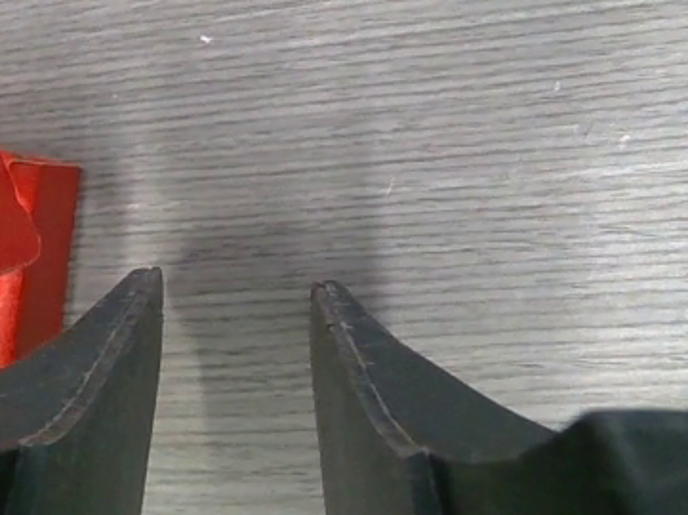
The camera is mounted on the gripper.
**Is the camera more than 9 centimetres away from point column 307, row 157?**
yes

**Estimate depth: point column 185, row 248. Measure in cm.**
15.5

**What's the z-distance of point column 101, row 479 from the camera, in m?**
0.092

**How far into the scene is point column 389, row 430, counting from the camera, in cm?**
7.8

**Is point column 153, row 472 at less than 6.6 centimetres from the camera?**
no

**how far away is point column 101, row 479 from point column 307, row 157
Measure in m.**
0.080

